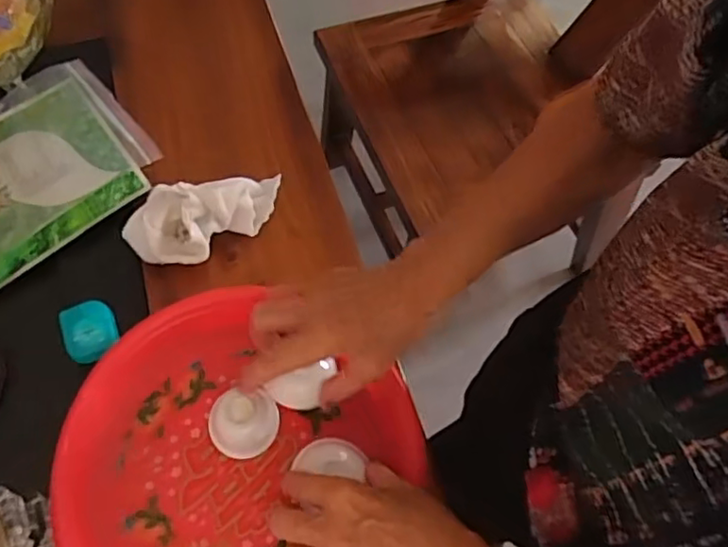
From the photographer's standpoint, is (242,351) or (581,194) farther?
(242,351)

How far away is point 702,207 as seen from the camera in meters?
0.281

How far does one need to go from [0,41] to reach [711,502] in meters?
0.607

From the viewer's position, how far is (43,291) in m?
0.534

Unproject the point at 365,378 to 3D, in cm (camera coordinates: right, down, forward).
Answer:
(-0.1, 6.8, 43.0)

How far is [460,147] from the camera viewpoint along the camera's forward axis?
3.137ft

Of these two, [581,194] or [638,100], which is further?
[581,194]

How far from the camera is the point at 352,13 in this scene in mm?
1895

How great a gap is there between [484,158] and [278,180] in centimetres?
48.3

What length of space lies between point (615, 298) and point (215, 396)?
31.5cm

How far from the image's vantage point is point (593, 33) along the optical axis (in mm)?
1031

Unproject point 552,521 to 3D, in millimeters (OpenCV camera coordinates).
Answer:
(103, 136, 381)

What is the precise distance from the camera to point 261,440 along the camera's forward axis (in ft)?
1.554

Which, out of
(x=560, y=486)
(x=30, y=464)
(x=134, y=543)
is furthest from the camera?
(x=30, y=464)

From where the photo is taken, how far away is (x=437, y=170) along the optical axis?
3.118 feet

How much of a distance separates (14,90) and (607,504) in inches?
23.93

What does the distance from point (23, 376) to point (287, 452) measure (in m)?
0.236

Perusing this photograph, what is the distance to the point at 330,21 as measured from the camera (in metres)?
1.848

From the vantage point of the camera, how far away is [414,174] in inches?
37.23

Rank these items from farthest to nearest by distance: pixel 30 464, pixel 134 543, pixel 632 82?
pixel 30 464, pixel 134 543, pixel 632 82

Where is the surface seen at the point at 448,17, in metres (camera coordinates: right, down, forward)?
(0.155, -0.484, 1.143)

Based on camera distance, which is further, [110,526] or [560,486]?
[110,526]

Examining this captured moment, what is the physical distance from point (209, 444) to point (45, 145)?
313 millimetres
